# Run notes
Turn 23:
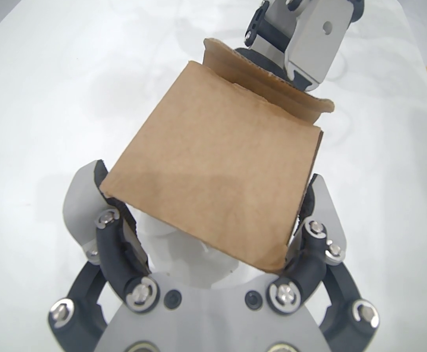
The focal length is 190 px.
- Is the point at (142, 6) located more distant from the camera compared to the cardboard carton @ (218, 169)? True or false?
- True
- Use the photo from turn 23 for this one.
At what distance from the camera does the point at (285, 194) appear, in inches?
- 3.3 in
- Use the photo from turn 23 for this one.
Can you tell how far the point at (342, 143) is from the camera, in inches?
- 7.8 in
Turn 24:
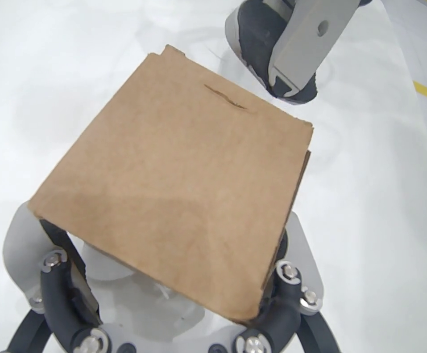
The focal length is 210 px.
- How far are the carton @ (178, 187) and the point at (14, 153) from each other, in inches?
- 5.1 in
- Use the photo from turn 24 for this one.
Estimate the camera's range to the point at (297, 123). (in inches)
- 4.7 in
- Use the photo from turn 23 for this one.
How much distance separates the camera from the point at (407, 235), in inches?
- 7.1 in
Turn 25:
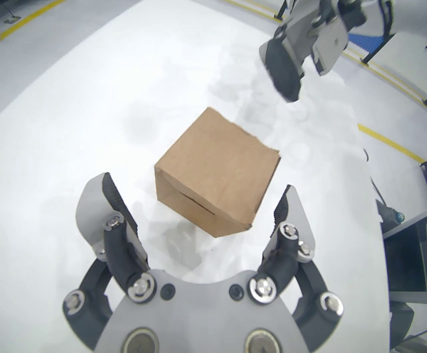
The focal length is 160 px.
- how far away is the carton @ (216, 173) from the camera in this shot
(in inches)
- 4.6 in
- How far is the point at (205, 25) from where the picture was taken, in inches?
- 14.4 in
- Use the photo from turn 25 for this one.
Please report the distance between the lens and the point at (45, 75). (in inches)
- 8.3 in
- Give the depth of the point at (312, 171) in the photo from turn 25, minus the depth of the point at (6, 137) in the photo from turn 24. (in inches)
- 5.3 in
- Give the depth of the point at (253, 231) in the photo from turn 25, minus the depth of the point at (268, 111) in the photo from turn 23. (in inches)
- 3.8 in
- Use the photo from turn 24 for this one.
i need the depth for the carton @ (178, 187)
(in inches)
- 3.4 in
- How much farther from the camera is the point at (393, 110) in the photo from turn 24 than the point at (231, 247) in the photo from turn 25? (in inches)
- 4.9 in
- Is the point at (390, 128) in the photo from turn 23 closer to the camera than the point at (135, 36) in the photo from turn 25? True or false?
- True
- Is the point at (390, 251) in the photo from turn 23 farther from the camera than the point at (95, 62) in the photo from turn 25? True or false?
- False
